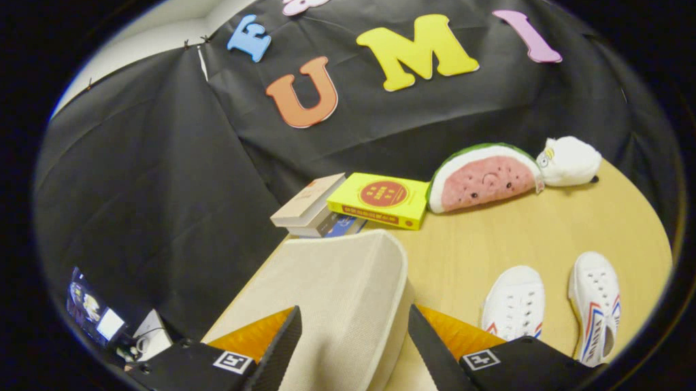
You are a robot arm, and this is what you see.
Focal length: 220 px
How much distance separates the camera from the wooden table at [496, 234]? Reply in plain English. Depth: 35.4 cm.
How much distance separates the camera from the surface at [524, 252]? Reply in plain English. Depth: 27.5 cm.
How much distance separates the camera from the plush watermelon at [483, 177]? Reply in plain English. Depth: 42.2 cm.
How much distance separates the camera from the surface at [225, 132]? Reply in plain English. Depth: 97.5 cm.
